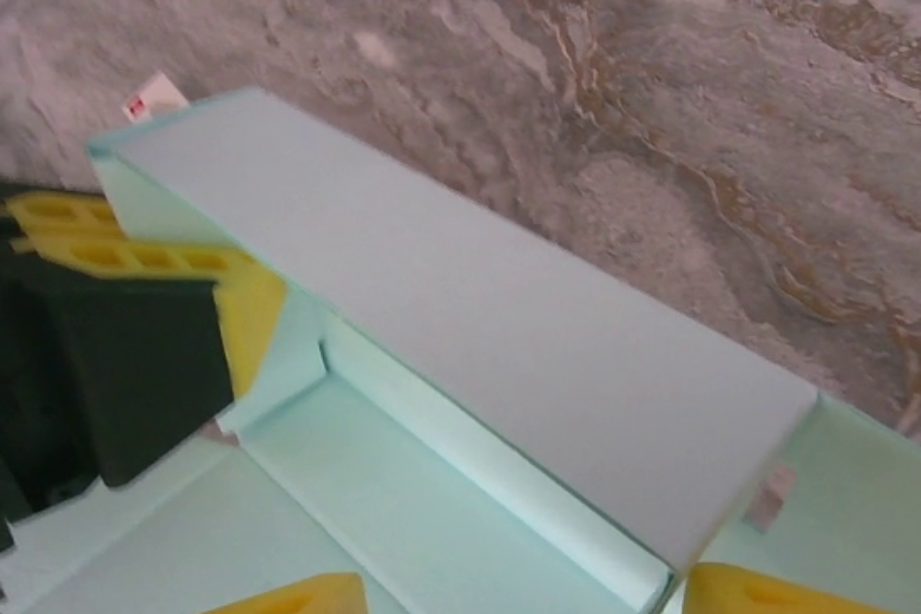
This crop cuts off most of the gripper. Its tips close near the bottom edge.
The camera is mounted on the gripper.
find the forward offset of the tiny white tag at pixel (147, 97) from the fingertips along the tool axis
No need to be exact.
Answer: about 32 cm
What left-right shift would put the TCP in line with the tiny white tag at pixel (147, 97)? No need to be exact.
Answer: 20 cm to the left
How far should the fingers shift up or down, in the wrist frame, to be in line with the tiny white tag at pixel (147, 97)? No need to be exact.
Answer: 5 cm up
